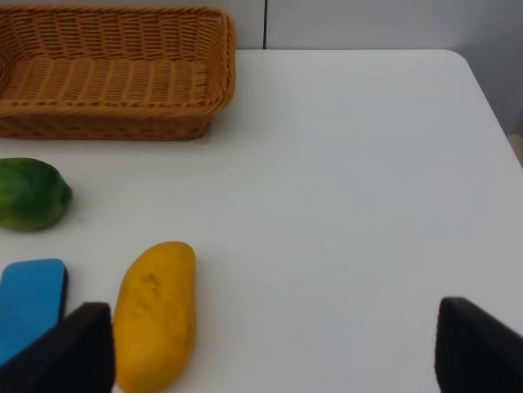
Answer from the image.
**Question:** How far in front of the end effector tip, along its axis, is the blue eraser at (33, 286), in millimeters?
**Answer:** Close to 246 mm.

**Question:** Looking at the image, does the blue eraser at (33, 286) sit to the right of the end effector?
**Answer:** no

